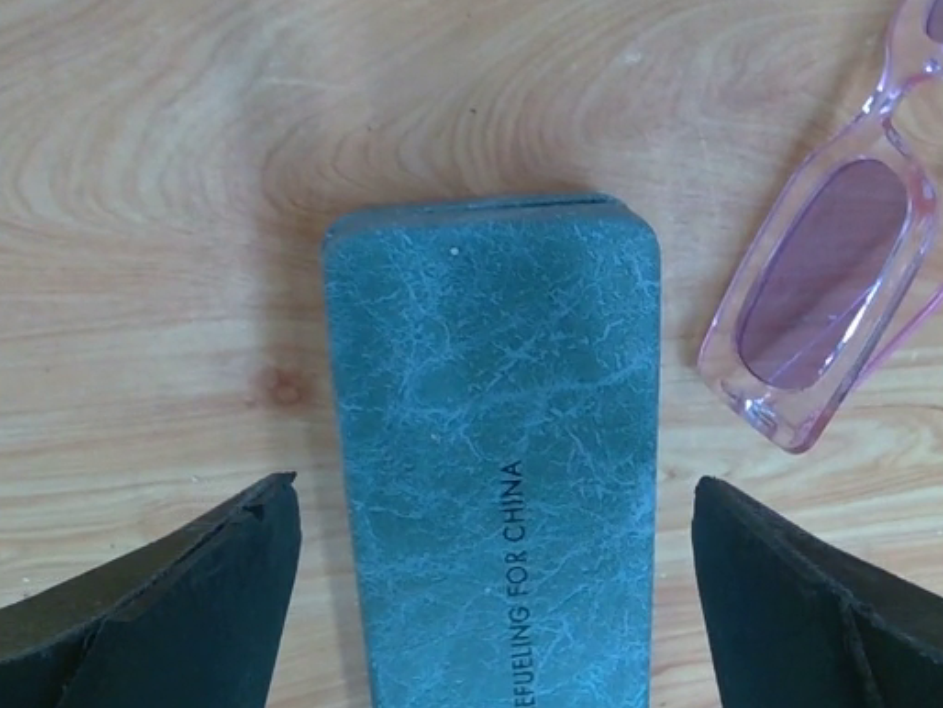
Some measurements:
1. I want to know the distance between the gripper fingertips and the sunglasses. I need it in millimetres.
103
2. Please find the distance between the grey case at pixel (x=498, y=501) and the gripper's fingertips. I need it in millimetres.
16
